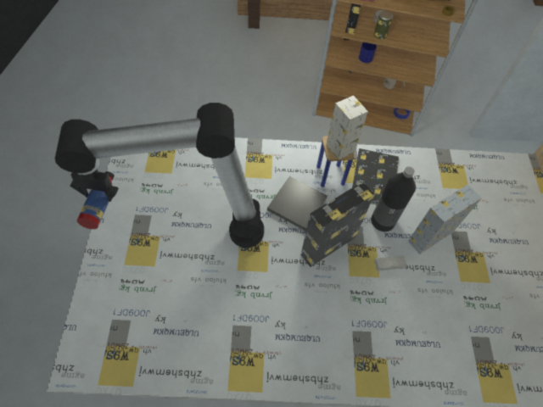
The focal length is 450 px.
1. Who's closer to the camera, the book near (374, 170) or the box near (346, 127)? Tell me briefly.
The box is closer to the camera.
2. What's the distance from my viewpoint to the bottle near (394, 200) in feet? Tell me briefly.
4.7 feet from the camera.
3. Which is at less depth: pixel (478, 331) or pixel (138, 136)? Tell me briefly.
Should be pixel (138, 136).
